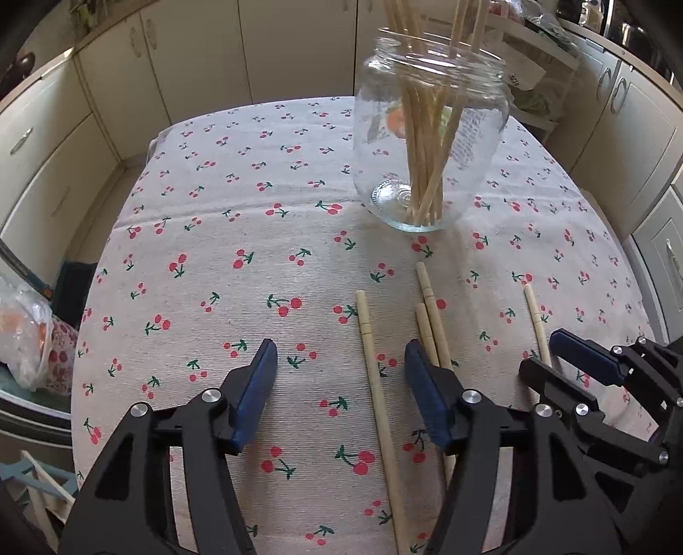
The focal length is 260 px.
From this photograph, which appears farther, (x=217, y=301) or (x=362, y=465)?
(x=217, y=301)

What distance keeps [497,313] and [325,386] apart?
0.359 feet

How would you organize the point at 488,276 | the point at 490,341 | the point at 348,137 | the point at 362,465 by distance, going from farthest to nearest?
1. the point at 348,137
2. the point at 488,276
3. the point at 490,341
4. the point at 362,465

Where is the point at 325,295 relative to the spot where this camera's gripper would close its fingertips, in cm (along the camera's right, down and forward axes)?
(-0.7, -2.5, 1.4)

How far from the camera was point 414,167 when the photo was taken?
133 millimetres

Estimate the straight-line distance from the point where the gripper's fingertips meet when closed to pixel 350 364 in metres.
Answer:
0.01

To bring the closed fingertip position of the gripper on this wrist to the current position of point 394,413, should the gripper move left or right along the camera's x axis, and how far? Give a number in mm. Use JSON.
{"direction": "right", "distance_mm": 26}

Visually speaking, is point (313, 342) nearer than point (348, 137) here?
Yes

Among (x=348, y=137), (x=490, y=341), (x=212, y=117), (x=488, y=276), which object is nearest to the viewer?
(x=490, y=341)

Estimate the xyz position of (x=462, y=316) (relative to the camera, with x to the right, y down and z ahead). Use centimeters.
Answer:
(7.0, 2.2, 13.8)

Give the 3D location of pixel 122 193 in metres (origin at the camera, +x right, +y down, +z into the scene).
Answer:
(-0.972, -0.376, 0.830)

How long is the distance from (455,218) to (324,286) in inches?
4.13

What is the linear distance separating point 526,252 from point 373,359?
144mm

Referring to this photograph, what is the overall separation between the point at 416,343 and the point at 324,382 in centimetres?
4.8

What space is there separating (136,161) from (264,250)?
1.31 m

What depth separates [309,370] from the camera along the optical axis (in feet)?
0.40

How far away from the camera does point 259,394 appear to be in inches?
3.57

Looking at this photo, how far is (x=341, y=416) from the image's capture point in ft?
0.36

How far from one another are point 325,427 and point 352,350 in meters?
0.04

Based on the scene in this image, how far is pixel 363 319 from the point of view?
0.14 meters

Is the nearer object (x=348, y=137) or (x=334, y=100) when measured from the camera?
(x=348, y=137)

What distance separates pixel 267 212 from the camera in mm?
174

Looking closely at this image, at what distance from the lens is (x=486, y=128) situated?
9.9 cm

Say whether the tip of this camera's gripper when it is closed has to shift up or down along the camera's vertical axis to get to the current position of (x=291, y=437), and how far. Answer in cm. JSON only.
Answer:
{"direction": "down", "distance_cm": 4.0}

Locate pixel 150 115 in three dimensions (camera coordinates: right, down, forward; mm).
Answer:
(-783, -670, 718)

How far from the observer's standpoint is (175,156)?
216 millimetres

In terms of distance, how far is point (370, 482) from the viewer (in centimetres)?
9.3
